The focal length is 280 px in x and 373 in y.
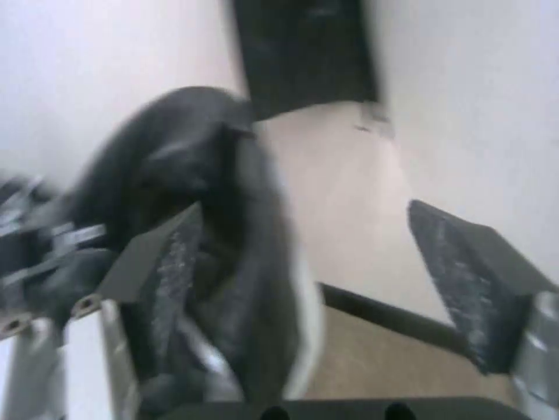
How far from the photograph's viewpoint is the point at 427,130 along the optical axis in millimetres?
433

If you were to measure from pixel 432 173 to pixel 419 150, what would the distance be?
0.039 m

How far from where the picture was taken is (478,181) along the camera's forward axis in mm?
436

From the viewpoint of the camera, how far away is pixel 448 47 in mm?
368

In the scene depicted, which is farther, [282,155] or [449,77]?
[282,155]

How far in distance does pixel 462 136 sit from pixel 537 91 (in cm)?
8.9

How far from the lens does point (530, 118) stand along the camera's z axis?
0.367 m

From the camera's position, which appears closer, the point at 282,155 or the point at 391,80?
the point at 391,80

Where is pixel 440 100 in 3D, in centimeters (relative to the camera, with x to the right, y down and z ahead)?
(22.8, -11.8, 40.3)

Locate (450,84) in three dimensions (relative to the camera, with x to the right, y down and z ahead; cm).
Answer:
(23.3, -13.0, 38.8)

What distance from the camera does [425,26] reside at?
1.208 ft

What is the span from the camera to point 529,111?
1.193 feet

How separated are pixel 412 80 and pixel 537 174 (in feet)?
0.655

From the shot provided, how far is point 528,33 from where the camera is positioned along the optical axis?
12.88 inches

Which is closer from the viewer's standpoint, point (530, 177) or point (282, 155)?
point (530, 177)

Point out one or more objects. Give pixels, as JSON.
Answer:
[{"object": "bagged trash bin", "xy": [306, 303]}]

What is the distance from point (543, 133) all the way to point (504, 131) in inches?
1.61

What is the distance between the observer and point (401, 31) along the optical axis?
384 mm
